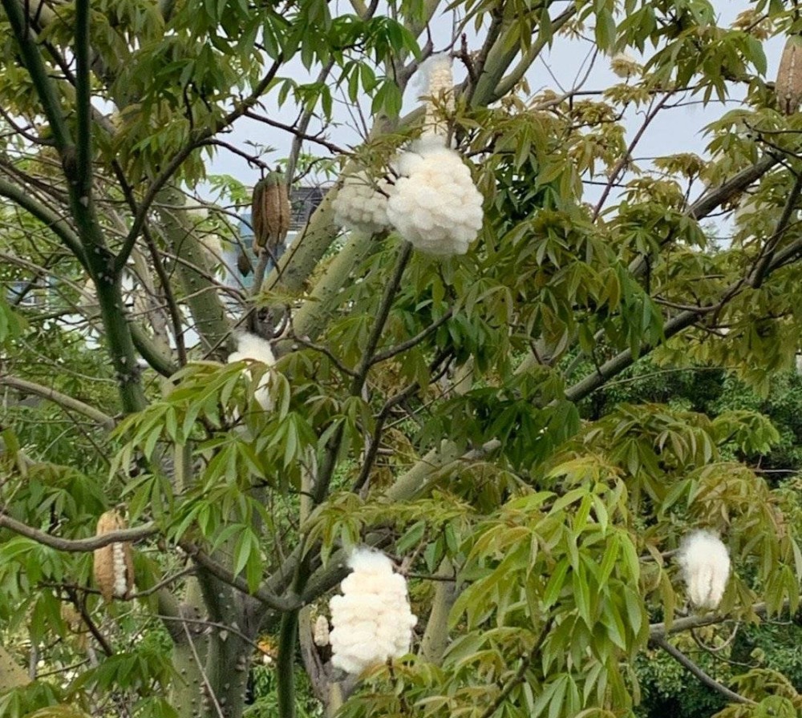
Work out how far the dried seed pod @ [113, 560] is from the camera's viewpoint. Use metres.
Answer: about 2.52m
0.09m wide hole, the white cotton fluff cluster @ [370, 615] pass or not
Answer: no
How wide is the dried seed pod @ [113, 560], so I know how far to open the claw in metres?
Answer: about 0.07m
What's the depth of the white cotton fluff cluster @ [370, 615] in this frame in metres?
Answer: about 2.38m
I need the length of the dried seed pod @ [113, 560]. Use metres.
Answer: about 0.15m
